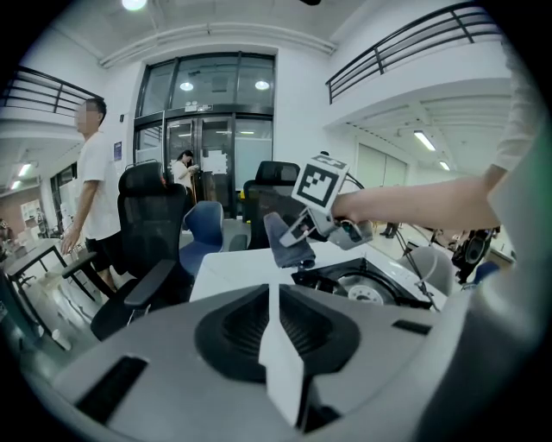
Input: What's the depth of the spot at column 351, row 219 in this frame?
Output: 20.3 centimeters
Input: Need depth of the spot at column 289, row 258 from the camera.
Output: 29.1 centimeters
Input: Report the depth value at the spot at column 190, row 147.
Output: 243.0 centimeters
Input: Give me the range from the camera to the spot at column 295, row 141.
Output: 272.0 centimeters
